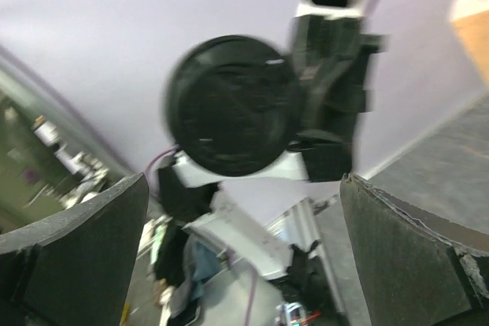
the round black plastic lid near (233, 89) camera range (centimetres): 20.0
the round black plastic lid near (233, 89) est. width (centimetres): 8.1
